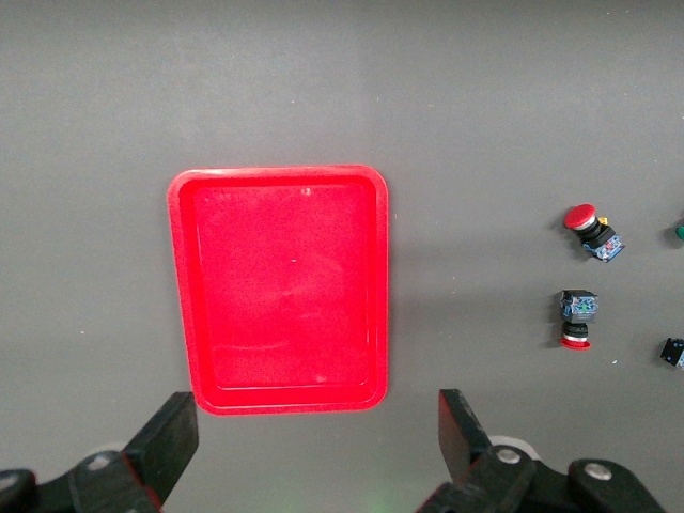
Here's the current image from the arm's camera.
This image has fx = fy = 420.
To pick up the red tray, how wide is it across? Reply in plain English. The true width of the red tray is 27.0 centimeters.
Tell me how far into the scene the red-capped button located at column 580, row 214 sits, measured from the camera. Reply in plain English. From where the picture was taken, the red-capped button located at column 580, row 214 is about 52.9 centimeters away.
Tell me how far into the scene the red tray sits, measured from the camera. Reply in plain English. Relative to the camera, the red tray sits at a depth of 54.1 centimeters.
